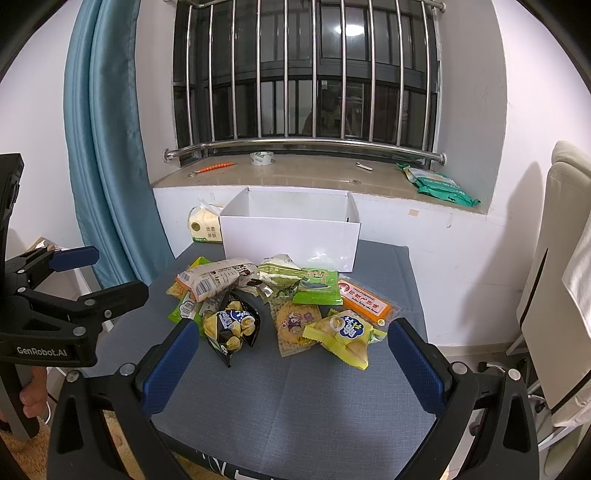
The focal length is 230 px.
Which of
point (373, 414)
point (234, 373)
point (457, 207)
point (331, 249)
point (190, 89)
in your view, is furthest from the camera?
point (190, 89)

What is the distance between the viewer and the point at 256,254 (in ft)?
1.601

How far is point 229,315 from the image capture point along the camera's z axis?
1.018ft

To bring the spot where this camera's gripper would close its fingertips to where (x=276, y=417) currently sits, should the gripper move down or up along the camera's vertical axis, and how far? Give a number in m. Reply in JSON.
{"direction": "down", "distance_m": 0.173}

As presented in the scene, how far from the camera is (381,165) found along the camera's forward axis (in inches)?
36.24

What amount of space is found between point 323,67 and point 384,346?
1089mm

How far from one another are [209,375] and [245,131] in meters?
1.045

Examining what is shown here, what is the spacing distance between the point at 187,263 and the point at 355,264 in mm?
399

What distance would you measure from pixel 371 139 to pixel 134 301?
1020 mm

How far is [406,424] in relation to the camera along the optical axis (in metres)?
0.213

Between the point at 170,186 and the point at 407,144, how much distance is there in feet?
3.450

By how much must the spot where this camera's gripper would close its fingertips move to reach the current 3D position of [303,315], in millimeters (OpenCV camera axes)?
(17, 59, 224)

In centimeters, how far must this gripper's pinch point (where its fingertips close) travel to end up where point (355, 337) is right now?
18.4

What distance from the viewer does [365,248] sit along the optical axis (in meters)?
0.567

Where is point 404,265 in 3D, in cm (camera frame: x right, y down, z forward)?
(27.4, 2.4, 50.5)

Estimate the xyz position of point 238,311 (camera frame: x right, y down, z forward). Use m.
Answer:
(-0.078, 0.083, 0.324)

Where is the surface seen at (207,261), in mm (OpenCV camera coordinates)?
(-184, 15, 474)

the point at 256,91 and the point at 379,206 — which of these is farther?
the point at 256,91

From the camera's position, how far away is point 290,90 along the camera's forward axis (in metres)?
0.837

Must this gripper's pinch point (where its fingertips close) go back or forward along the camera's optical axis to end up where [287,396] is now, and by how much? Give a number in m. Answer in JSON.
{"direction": "forward", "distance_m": 0.136}

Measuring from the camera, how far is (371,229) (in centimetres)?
62.8

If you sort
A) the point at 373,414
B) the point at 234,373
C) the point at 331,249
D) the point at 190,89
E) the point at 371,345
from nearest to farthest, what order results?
1. the point at 373,414
2. the point at 234,373
3. the point at 371,345
4. the point at 331,249
5. the point at 190,89

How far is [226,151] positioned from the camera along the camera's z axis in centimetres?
113.6

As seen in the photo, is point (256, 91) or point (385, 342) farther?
point (256, 91)

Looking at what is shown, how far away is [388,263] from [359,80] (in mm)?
839

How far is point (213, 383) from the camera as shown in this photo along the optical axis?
0.276 m

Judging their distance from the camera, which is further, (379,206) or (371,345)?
(379,206)
